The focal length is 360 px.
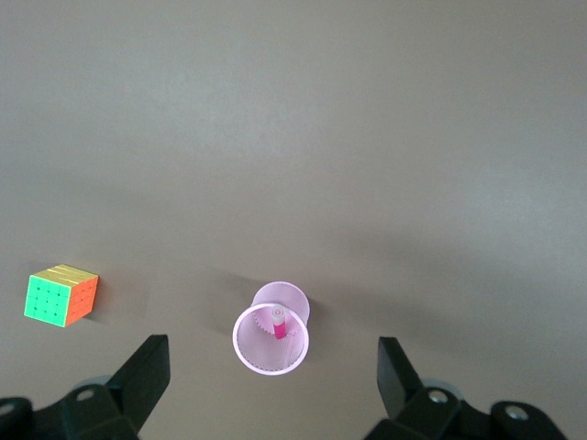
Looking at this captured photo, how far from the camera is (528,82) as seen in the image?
17.40 inches

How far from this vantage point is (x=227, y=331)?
1.710ft

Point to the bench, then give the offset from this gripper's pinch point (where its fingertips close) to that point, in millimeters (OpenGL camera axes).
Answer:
(293, 109), offset (8, 214, -306)

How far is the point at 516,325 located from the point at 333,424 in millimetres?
299

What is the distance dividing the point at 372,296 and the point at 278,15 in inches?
15.55

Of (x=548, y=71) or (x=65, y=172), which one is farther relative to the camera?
(x=65, y=172)

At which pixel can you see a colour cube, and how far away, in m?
(61, 295), 0.472 m

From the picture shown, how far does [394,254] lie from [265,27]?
0.34 meters

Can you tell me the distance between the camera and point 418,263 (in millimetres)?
485

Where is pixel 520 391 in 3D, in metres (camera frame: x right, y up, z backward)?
(0.318, -0.238, -0.498)

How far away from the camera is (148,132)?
49.0cm

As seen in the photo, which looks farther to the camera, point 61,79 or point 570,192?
point 61,79

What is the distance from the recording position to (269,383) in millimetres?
528

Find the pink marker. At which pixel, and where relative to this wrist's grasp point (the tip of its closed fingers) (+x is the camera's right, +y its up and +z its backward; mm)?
(278, 324), offset (-10, -56, -253)

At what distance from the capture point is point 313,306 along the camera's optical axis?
0.51 m

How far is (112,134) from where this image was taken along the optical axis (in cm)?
49.4

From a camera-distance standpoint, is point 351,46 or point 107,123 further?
point 107,123

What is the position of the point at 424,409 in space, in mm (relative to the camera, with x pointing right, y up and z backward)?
(36, -52, -99)

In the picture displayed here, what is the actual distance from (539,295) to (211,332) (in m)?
0.46

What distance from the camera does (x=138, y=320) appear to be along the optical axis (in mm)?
531
